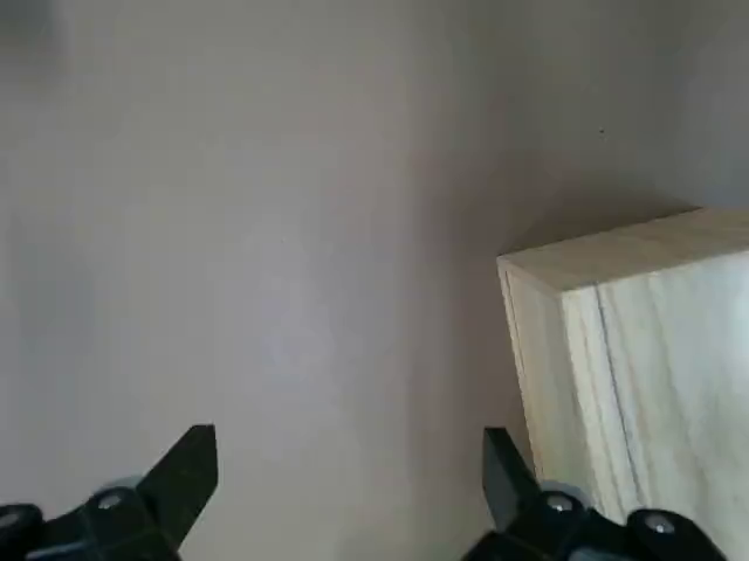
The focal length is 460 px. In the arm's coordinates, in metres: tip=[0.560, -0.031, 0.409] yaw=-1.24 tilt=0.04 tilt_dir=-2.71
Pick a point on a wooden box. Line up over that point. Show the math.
Wooden box: pixel (627, 318)
Going straight down, the gripper lands at: (374, 274)
Offset right in the picture ≈ 0.200 m
Offset up in the picture ≈ -0.008 m
Picture right, in the arm's axes = (cos(yaw), sin(yaw)) = (cos(-1.24), sin(-1.24)) = (0.325, -0.946)
Picture up, in the arm's axes = (-sin(yaw), cos(yaw)) = (0.946, 0.325)
Move = offset right * picture right + offset up * picture up = 0.200 * (0.325, -0.946) + (-0.008) * (0.946, 0.325) = (0.057, -0.192) m
New position = tip + move = (0.560, -0.031) + (0.057, -0.192) = (0.617, -0.223) m
Distance to move = sqrt(0.057^2 + (-0.192)^2) = 0.200 m
Lined up already (within 0.02 m)? 0.200 >= 0.02, so no
